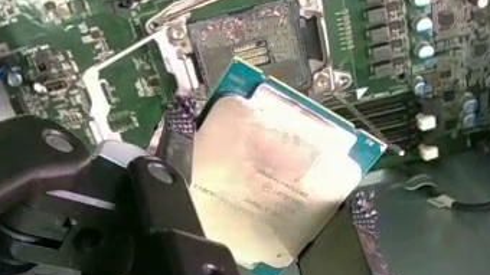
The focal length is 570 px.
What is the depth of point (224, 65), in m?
0.317
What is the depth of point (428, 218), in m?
0.312
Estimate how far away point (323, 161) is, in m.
0.140
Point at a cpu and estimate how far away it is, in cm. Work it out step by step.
Location: (278, 173)
Edges: (196, 133), (332, 216)
Size in the image = √((332 - 196)² + (216 - 133)²) = 159 px
True size ≈ 4.0 cm
Distance = focal length · true size / size in the image = 570 · 4.0 / 159 = 14.3 cm
